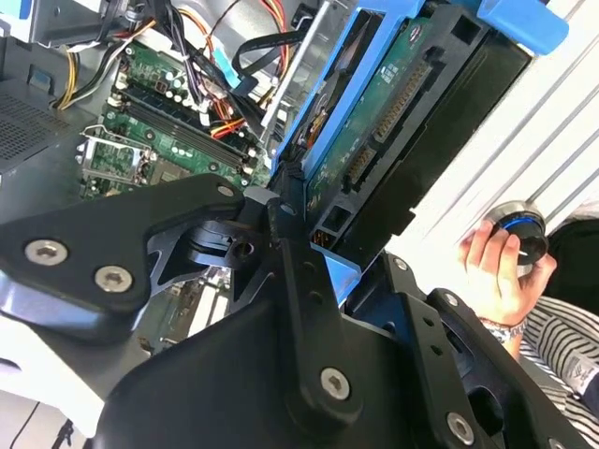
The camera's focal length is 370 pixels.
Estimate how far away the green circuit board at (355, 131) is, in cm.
11.1
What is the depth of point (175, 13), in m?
0.29
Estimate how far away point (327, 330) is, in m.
0.07
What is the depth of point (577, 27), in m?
0.35
